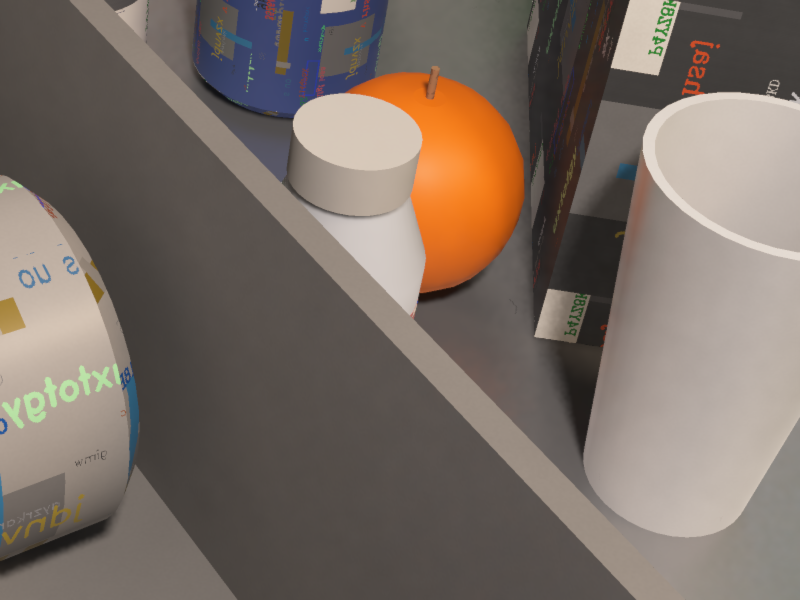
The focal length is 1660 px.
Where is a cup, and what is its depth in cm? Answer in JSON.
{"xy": [702, 317], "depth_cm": 39.8}
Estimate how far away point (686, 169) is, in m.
0.435
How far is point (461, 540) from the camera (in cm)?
31.7
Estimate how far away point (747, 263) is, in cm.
38.2
